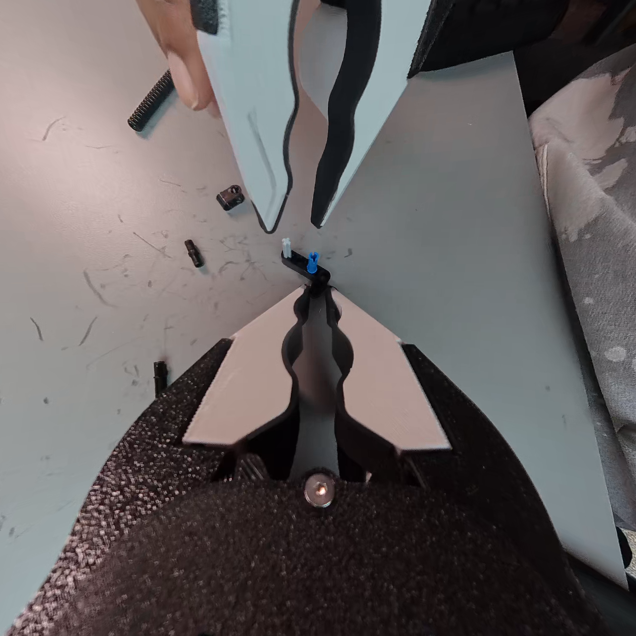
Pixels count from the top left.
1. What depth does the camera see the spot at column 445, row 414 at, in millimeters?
It's about 71 millimeters away.
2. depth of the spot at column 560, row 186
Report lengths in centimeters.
17.0 centimeters, roughly.
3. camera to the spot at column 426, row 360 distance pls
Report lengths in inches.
It's 3.5 inches away.
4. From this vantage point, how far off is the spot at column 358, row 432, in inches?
Maybe 2.7 inches.
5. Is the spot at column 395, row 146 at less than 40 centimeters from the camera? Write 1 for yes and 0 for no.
1
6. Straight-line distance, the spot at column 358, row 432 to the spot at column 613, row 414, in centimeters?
Best guess: 17.1 centimeters.
